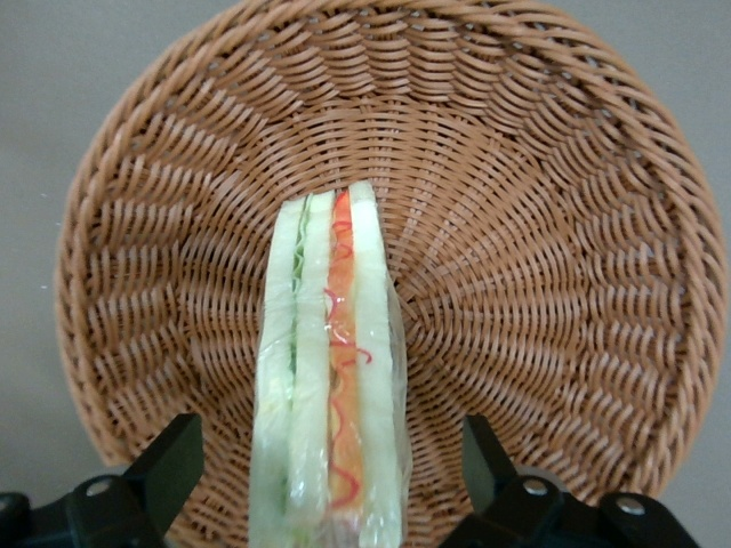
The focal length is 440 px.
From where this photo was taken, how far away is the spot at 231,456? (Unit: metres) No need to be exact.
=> 0.24 m
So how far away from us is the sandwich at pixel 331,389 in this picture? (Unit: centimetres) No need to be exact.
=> 15 cm
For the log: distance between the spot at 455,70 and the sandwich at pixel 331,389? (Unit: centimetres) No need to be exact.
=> 15 cm
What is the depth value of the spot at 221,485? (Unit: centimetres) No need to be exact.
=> 23 cm
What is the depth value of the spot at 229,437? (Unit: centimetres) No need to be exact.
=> 25 cm
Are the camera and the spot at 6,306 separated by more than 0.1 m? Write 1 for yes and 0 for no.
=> 1
